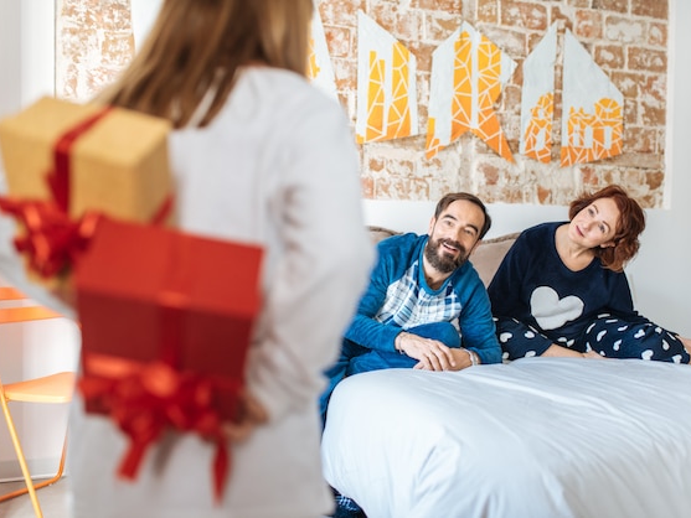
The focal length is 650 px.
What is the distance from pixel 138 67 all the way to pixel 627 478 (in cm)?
124

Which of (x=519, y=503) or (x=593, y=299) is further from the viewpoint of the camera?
(x=593, y=299)

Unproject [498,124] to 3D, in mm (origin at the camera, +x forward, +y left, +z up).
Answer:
(2963, -701, 618)

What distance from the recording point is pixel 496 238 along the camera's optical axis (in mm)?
2733

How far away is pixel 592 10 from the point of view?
312 cm

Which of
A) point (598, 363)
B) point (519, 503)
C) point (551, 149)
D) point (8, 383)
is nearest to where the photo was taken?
point (519, 503)

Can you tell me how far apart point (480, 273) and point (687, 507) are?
1.28 m

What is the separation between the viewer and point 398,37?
2.82 metres

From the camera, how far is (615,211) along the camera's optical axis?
2493 millimetres

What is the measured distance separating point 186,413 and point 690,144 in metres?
3.38

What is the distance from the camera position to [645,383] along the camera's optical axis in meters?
1.83

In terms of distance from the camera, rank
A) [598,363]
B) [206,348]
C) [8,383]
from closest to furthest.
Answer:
[206,348] → [598,363] → [8,383]

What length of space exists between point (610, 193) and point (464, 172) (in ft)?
2.16

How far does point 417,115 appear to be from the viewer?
284cm

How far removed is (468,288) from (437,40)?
1.25 meters

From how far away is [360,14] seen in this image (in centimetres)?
276

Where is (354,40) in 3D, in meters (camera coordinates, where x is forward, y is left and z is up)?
(2.76, -0.04, 0.93)

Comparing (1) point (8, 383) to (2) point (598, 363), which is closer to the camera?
(2) point (598, 363)

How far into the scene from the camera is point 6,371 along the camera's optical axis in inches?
99.1

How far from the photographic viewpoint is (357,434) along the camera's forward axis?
66.5 inches

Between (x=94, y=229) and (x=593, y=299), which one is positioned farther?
(x=593, y=299)

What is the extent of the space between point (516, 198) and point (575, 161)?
363 mm

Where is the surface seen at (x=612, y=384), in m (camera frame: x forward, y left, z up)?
(1.81, -0.75, -0.36)
